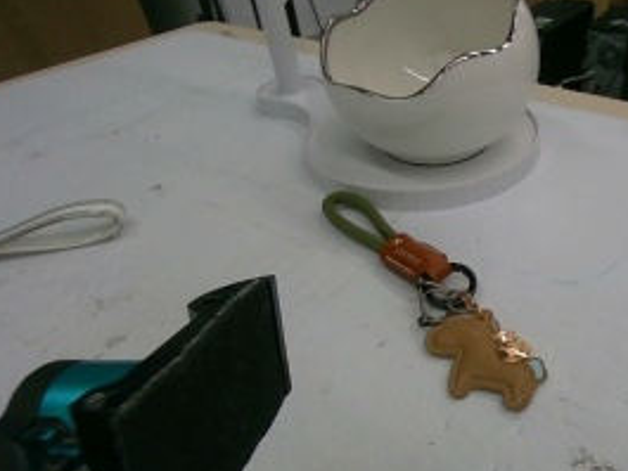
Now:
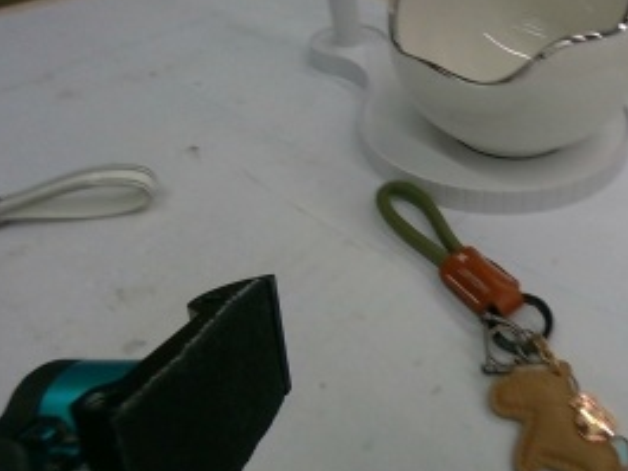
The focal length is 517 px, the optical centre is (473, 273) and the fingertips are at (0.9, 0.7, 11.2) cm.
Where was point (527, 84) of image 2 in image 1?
[436, 95]
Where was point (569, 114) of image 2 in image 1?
[478, 119]
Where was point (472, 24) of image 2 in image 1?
[395, 62]
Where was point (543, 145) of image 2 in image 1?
[461, 148]
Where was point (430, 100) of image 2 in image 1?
[362, 121]
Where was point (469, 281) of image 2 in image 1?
[404, 257]
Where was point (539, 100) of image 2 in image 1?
[449, 109]
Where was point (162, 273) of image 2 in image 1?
[136, 284]
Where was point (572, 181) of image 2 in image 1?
[489, 176]
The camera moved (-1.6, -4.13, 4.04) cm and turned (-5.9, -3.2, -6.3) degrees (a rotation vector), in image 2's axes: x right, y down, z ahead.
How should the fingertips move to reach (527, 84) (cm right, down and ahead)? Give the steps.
Same point in image 1: (436, 95)
Lens distortion: small
Corrected for the turn = (436, 95) rotated by (5.9, 3.2, 6.3) degrees = (488, 32)
Parallax in y = 32 - 84 = -52 px
Pixels from centre = 32 - 273 = -241 px
Depth = (focal length * move down - pixels from centre * move ahead) / parallax = (517 * (-4.13) - (-241) * 4.04) / (-52) = (-2135.21 - (-973.64)) / (-52) = -1161.57 / (-52) = 22.3 cm
Right of the camera = (x - centre x) * depth / focal length = (527 - 473) * 22.3 / 517 = 2.3 cm
Down from the camera = (y - centre y) * depth / focal length = (84 - 273) * 22.3 / 517 = -8.2 cm
From the fingertips = (right, down, depth) - fingertips = (2.3, -8.2, 22.3) - (0.9, 0.7, 11.2) = (1.4, -8.9, 11.1) cm
Between the fingers? no
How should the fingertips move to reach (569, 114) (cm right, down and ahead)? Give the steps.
Same point in image 1: (478, 119)
Lens distortion: small
Corrected for the turn = (478, 119) rotated by (5.9, 3.2, 6.3) degrees = (528, 62)
Parallax in y = 62 - 114 = -52 px
Pixels from centre = 62 - 273 = -211 px
Depth = (focal length * move down - pixels from centre * move ahead) / parallax = (517 * (-4.13) - (-211) * 4.04) / (-52) = (-2135.21 - (-852.44)) / (-52) = -1282.77 / (-52) = 24.7 cm
Right of the camera = (x - centre x) * depth / focal length = (569 - 473) * 24.7 / 517 = 4.6 cm
Down from the camera = (y - centre y) * depth / focal length = (114 - 273) * 24.7 / 517 = -7.6 cm
From the fingertips = (right, down, depth) - fingertips = (4.6, -7.6, 24.7) - (0.9, 0.7, 11.2) = (3.7, -8.3, 13.5) cm
Between the fingers? no
